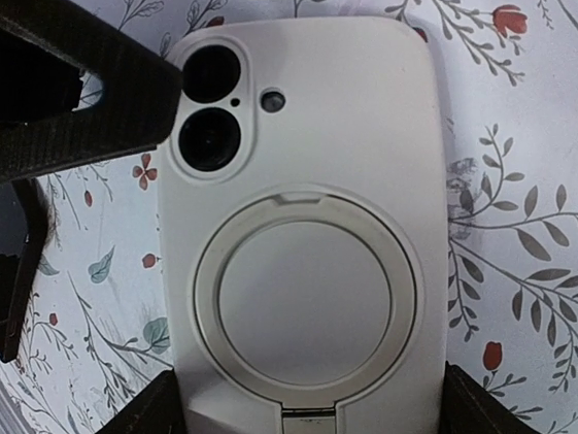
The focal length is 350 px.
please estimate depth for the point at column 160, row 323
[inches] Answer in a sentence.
From where the picture was taken, the point at column 160, row 323 is about 5.3 inches away.

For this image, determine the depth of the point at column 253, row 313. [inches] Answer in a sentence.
The point at column 253, row 313 appears at a camera distance of 3.3 inches.

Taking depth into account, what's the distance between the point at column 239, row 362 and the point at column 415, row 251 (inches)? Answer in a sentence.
A string stretched from the point at column 239, row 362 to the point at column 415, row 251 would measure 2.1 inches.

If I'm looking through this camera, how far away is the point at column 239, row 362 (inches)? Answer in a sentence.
The point at column 239, row 362 appears at a camera distance of 3.3 inches.

